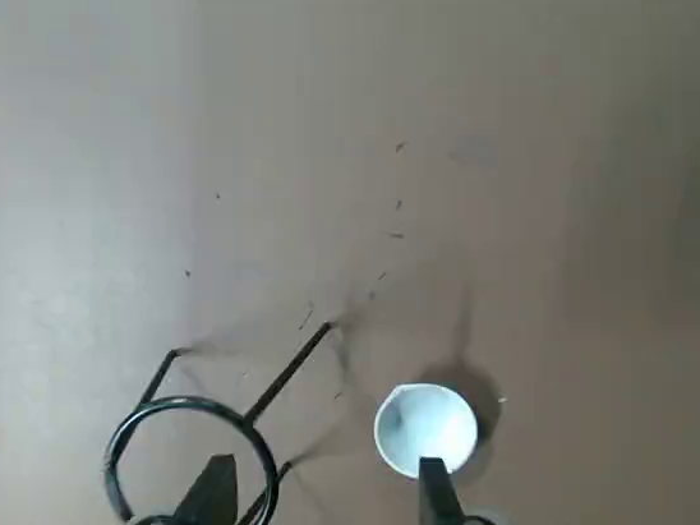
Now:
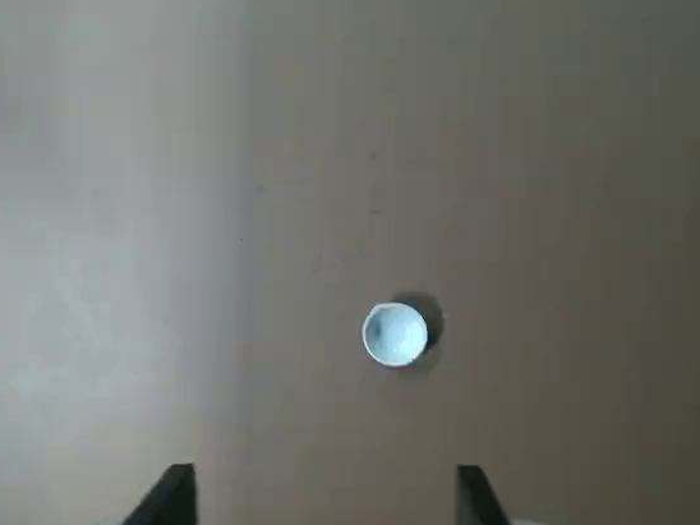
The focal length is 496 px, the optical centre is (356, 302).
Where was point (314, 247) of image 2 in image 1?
[303, 290]
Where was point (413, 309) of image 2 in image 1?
[454, 393]
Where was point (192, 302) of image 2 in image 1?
[116, 366]
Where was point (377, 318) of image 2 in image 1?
[397, 404]
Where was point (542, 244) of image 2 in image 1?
[664, 298]
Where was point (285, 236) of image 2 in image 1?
[258, 273]
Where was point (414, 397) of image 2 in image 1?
hidden
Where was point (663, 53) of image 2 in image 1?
out of view
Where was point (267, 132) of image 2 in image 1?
[232, 107]
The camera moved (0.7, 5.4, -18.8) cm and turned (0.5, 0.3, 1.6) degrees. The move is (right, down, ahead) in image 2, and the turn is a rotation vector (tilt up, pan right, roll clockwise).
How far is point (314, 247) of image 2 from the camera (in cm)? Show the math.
Match in image 1: (303, 290)
Lens distortion: small
With the camera's turn undone = (303, 290) rotated by (-0.5, -0.3, -1.6) degrees = (300, 296)
Disparity in y = 296 - 247 = 49 px
Pixels from centre = 296 - 302 = -6 px
Depth = (focal length * move down - pixels from centre * move ahead) / disparity = (496 * 5.4 - (-6) * (-18.8)) / 49 = (2678.4 - 112.8) / 49 = 2565.6 / 49 = 52.4 cm
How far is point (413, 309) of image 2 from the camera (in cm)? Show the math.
Match in image 1: (454, 393)
Lens distortion: small
With the camera's turn undone = (454, 393) rotated by (-0.5, -0.3, -1.6) degrees = (454, 395)
Disparity in y = 395 - 309 = 86 px
Pixels from centre = 395 - 302 = 93 px
Depth = (focal length * move down - pixels from centre * move ahead) / disparity = (496 * 5.4 - 93 * (-18.8)) / 86 = (2678.4 - (-1748.4)) / 86 = 4426.8 / 86 = 51.5 cm
